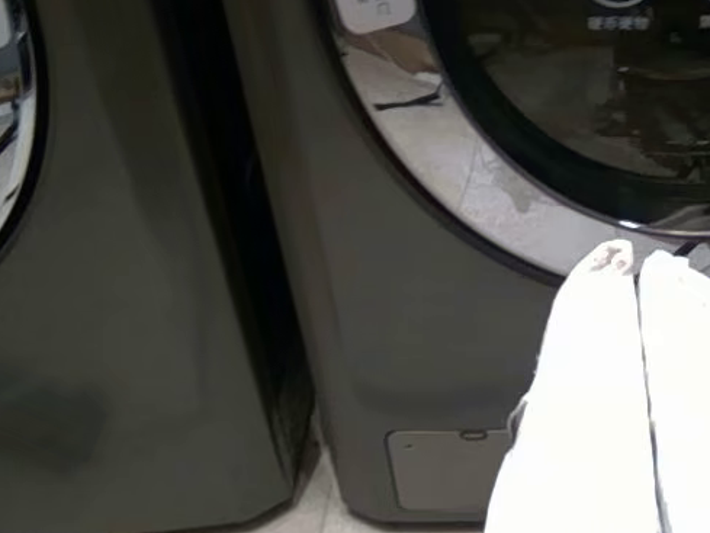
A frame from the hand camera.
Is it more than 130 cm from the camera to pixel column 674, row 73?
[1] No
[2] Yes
1
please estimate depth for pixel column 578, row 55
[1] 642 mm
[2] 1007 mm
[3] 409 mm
1
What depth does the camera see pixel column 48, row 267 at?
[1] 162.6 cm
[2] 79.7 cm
2
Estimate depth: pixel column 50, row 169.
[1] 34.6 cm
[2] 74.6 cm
2
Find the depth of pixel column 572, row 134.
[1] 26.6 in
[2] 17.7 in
1
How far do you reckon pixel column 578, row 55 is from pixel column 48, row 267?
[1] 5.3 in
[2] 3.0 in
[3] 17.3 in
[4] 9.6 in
3
